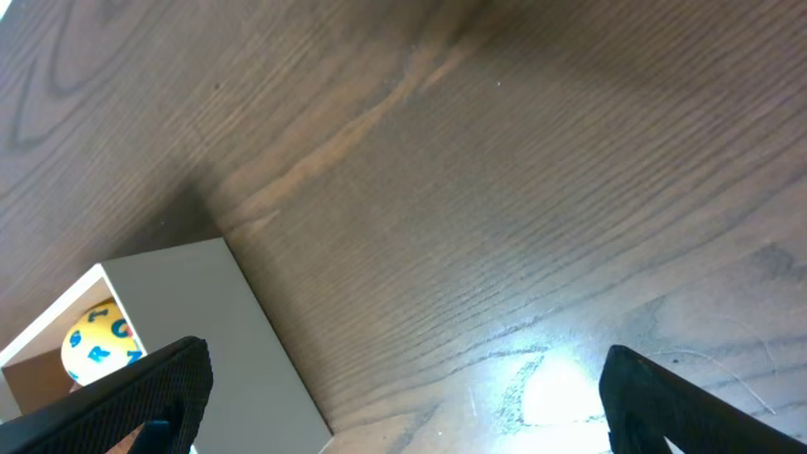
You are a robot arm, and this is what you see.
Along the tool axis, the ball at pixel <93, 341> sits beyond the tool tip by 0.15 metres.
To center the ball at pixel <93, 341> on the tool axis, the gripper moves 0.22 metres left and 0.12 metres down.
